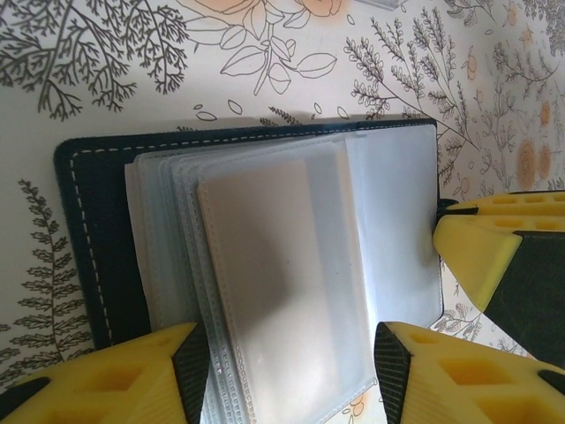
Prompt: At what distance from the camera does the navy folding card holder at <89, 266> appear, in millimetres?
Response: About 83 millimetres.

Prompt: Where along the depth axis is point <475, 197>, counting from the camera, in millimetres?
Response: About 208 millimetres.

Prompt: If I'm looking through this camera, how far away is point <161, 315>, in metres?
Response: About 0.088 metres.

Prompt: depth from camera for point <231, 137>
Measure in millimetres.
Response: About 104 millimetres.

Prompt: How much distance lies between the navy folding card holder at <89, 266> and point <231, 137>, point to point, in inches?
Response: About 2.1 inches.

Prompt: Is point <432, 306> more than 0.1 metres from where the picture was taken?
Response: Yep.

